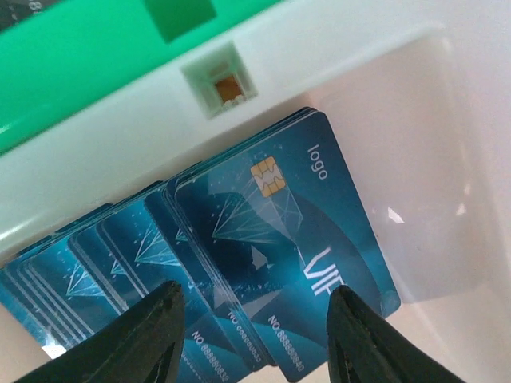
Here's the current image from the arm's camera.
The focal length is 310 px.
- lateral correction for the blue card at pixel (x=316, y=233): right
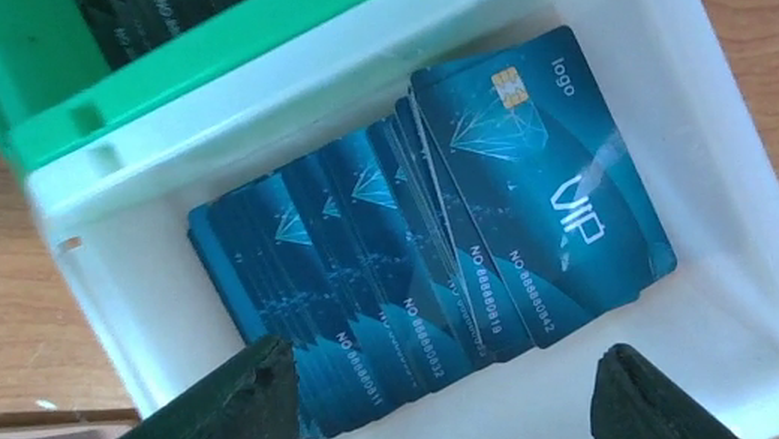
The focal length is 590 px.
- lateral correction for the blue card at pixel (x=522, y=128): right
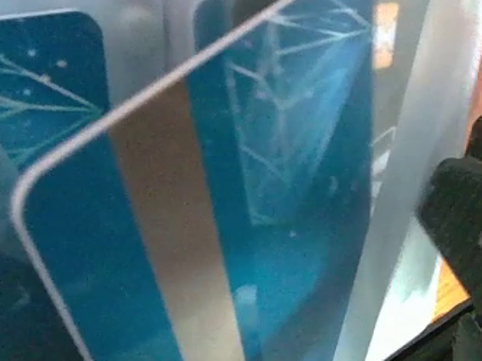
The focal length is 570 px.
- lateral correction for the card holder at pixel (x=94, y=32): left
